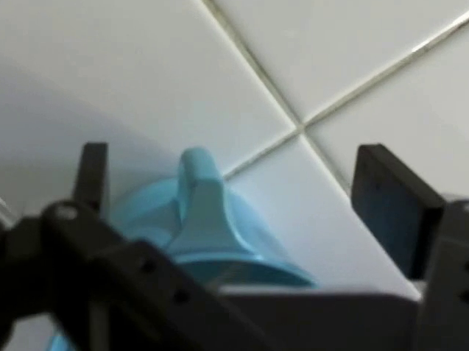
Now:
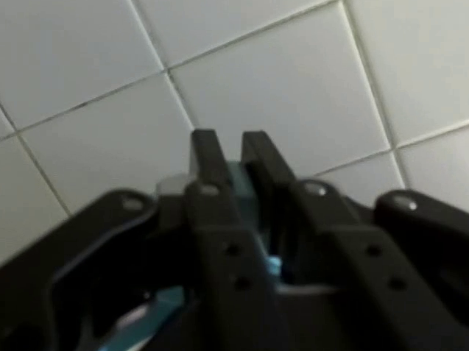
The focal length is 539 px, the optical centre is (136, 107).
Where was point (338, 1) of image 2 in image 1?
[298, 136]
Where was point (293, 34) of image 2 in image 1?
[244, 193]
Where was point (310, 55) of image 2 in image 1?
[277, 212]
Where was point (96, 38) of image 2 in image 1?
out of view
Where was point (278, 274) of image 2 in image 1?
on the gripper
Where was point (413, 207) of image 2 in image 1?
on the gripper
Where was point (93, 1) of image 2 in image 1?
out of view
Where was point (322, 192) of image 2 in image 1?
on the gripper
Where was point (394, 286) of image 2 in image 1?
on the gripper
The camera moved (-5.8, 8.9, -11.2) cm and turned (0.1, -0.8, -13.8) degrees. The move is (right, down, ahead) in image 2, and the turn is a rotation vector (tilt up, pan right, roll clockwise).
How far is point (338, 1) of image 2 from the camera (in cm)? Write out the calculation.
Same point in image 1: (298, 136)
Lens distortion: small
With the camera's turn undone = (298, 136) rotated by (-0.1, 0.8, 13.8) degrees = (294, 176)
Shift in y = 176 - 1 = 175 px
Pixels from centre = 176 - 107 = 69 px
Depth = (focal length · move down - pixels from centre · move ahead) / shift = (539 · 8.9 - 69 · (-11.2)) / 175 = (4797.1 - (-772.8)) / 175 = 5569.9 / 175 = 31.8 cm
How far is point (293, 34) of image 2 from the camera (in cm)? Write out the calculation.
Same point in image 1: (244, 193)
Lens distortion: small
With the camera's turn undone = (244, 193) rotated by (-0.1, 0.8, 13.8) degrees = (228, 218)
Shift in y = 218 - 34 = 184 px
Pixels from centre = 218 - 107 = 111 px
Depth = (focal length · move down - pixels from centre · move ahead) / shift = (539 · 8.9 - 111 · (-11.2)) / 184 = (4797.1 - (-1243.2)) / 184 = 6040.3 / 184 = 32.8 cm
